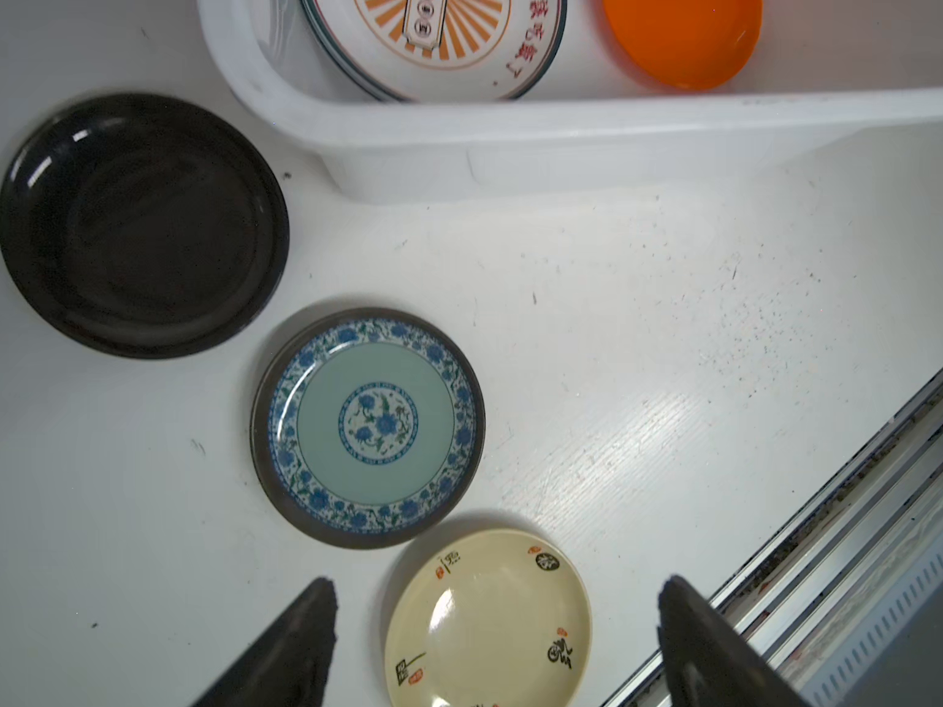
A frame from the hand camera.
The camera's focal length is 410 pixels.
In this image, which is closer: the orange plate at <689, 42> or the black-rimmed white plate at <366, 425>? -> the black-rimmed white plate
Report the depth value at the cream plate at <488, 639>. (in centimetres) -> roughly 31.0cm
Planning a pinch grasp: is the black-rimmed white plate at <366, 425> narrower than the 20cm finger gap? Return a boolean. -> true
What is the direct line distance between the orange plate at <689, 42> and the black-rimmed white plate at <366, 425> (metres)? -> roughly 0.393m
